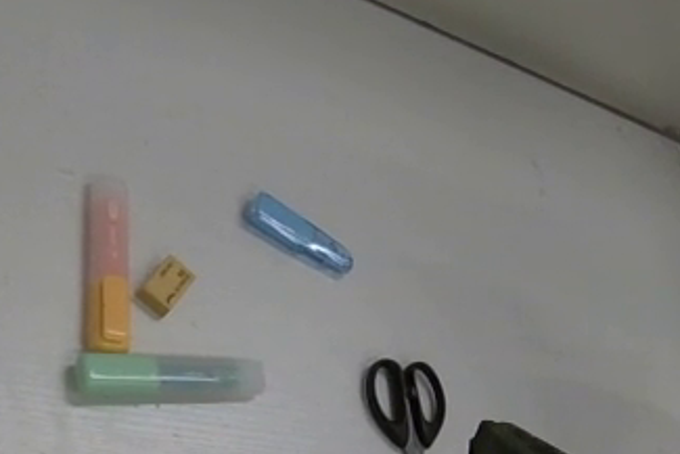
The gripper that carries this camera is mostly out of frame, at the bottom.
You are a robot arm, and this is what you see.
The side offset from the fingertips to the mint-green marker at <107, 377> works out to 0.075 m left.
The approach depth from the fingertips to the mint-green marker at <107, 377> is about 0.186 m.
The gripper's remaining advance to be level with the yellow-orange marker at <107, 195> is 0.307 m.
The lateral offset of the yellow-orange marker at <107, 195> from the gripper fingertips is 0.086 m left.
